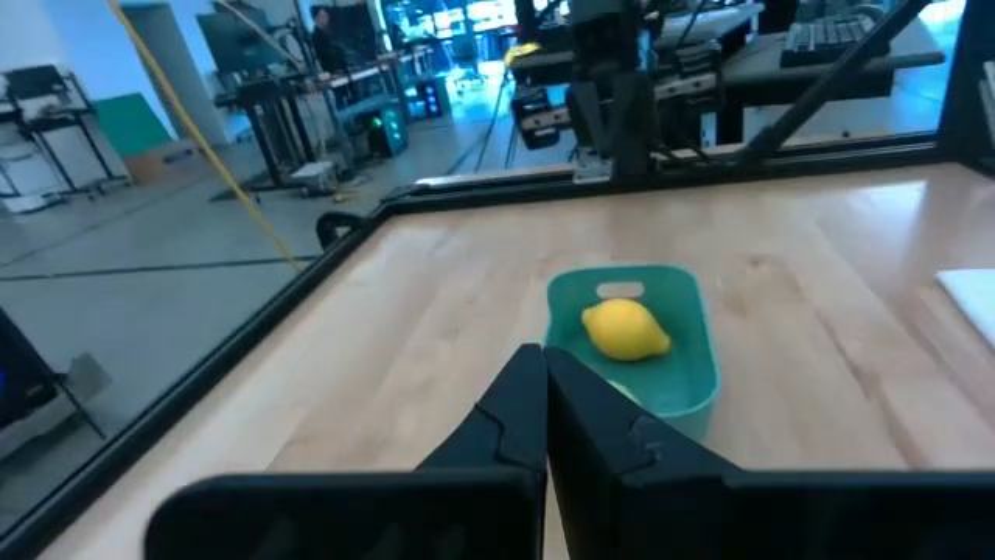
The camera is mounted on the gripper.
- depth to the teal tupperware: 13 in
